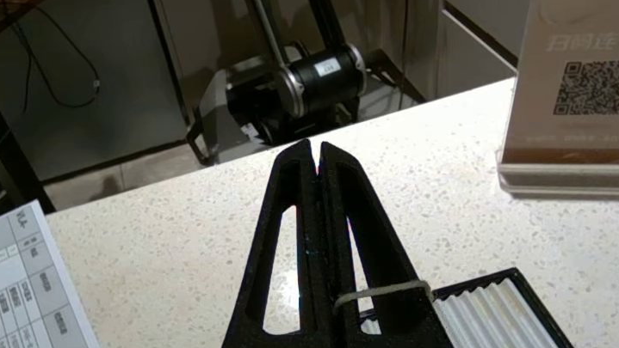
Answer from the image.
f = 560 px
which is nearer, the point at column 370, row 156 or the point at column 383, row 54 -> the point at column 370, row 156
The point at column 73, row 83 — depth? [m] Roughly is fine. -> Roughly 1.6 m.
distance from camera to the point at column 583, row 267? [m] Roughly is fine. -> It's about 0.4 m away.
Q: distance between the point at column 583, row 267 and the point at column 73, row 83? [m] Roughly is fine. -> approx 1.5 m
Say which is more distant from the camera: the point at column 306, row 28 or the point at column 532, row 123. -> Probably the point at column 306, row 28.
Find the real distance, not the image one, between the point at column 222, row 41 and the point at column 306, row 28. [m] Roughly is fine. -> My estimate is 0.3 m.
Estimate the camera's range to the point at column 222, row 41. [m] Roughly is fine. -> The depth is 1.8 m.
